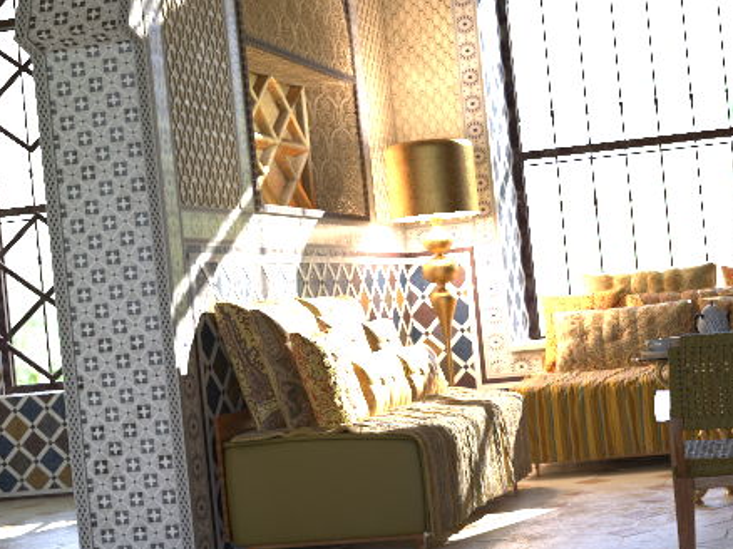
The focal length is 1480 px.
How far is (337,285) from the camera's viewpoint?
37.6ft

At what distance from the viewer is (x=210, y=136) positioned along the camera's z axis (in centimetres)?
945

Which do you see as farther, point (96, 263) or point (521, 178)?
point (521, 178)

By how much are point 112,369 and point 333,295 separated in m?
2.93

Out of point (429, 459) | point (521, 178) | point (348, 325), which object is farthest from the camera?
point (521, 178)

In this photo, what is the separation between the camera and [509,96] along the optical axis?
554 inches

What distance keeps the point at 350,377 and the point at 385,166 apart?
4.18m

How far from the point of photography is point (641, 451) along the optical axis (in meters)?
11.4

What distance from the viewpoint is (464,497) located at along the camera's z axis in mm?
9142

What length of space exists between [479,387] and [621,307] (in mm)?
1566

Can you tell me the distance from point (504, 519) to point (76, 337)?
2.98 metres

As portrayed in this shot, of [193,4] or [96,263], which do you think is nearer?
[96,263]

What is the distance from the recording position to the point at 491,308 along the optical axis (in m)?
13.1

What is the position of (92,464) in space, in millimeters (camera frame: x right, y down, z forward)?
(-1551, 1091, 8750)

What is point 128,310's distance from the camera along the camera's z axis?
8.68 meters

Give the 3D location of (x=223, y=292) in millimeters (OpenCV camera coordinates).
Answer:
(-877, 111, 9404)

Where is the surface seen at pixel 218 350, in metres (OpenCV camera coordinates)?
(-0.89, 0.47, 9.23)

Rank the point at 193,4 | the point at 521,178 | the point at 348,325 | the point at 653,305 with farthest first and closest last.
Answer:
the point at 521,178 → the point at 653,305 → the point at 348,325 → the point at 193,4

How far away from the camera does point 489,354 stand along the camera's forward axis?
1315 cm

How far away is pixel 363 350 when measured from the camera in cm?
1005

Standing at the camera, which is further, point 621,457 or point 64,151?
point 621,457

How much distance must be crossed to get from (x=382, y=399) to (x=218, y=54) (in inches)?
96.2

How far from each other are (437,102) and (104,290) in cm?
529
